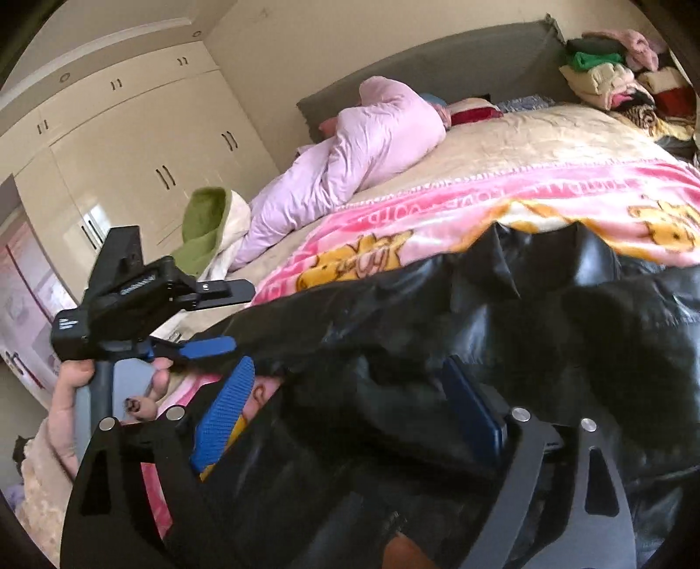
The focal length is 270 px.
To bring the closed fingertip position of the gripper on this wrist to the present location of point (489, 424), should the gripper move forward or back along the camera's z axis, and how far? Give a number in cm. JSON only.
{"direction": "back", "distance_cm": 6.1}

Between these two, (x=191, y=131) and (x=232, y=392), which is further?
(x=191, y=131)

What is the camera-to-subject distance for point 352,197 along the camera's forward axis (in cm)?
87.1

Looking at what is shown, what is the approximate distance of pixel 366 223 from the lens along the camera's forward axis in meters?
0.562

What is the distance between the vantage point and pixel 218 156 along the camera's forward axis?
2119 millimetres

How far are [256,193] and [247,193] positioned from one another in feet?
0.396

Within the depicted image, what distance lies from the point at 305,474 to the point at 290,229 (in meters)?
0.763

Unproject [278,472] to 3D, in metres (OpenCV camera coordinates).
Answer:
(-0.062, 0.167, 0.195)

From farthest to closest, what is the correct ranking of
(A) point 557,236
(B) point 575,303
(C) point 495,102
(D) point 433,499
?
(C) point 495,102, (A) point 557,236, (B) point 575,303, (D) point 433,499

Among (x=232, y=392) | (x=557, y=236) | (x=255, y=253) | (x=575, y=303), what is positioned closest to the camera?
(x=232, y=392)

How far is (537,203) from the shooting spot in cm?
34.9

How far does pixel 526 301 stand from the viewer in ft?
0.653

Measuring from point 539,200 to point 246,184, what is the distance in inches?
102.24

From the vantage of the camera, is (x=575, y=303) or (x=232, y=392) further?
(x=575, y=303)

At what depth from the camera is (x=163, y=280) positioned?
132mm

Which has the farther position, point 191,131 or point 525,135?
point 191,131

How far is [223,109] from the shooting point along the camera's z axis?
82.41 inches

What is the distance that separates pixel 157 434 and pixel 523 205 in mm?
494

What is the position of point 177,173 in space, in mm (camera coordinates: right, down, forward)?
(-1433, -966, 1802)

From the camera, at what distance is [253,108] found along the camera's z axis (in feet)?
7.334

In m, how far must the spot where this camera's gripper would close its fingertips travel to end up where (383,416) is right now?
0.091

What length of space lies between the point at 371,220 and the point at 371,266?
171 millimetres

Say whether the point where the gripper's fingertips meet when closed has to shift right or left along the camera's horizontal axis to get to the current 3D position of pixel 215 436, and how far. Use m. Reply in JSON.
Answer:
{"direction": "left", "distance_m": 0.048}

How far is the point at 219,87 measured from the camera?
2.010 metres

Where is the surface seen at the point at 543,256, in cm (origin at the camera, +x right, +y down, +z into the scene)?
(21.8, -3.4, 24.0)

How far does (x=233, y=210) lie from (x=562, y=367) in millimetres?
840

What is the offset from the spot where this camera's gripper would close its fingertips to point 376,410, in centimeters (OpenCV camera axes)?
(2.2, 6.0, 6.6)
